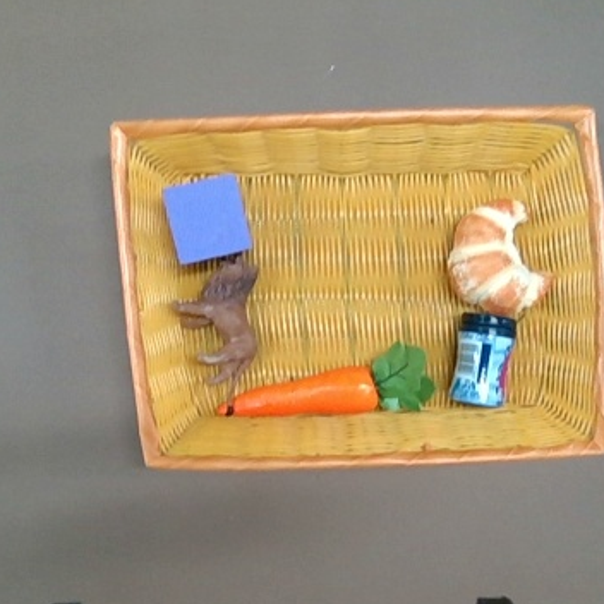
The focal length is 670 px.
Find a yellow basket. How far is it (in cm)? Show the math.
Position in the image: (597, 282)
Endpoints: (356, 114), (369, 465)
Apparent size = √((369 - 356)² + (465 - 114)²) = 351 px
Real size ≈ 28.4 cm
Distance = focal length × real size / apparent size = 670 × 28.4 / 351 = 54.2 cm
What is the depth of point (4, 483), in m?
0.605
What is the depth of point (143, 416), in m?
0.543
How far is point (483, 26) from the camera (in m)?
0.587
